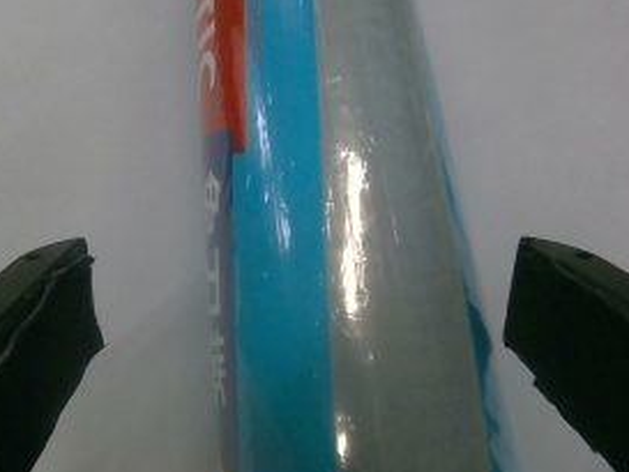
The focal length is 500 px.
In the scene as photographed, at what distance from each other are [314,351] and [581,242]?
0.12 metres

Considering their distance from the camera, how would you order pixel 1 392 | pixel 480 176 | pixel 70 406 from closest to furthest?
pixel 1 392
pixel 70 406
pixel 480 176

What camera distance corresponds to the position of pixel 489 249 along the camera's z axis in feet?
0.52

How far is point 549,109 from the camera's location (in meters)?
0.18

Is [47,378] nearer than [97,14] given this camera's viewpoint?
Yes

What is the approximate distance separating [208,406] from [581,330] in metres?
0.09

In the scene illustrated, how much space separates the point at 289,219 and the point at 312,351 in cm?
2.2

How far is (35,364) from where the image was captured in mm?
69

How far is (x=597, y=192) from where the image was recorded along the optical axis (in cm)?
17.3

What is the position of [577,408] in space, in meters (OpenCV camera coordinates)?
(0.041, 0.027, 0.085)

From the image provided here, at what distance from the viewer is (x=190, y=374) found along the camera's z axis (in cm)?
13.1

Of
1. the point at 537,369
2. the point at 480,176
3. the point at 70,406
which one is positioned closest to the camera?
the point at 537,369

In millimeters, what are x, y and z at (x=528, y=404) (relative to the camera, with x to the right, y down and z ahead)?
(57, 46, 144)

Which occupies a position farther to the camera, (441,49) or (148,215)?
(441,49)

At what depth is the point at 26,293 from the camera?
0.07 m

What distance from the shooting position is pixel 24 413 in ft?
0.21

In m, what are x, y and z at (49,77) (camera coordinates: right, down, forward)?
(-0.084, -0.051, 0.149)

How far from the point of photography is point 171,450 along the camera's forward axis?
124mm

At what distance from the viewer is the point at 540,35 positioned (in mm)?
189

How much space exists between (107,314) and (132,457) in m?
0.04

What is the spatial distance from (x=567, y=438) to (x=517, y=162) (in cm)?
8.3

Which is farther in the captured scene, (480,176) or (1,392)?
(480,176)

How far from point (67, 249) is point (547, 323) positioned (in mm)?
82
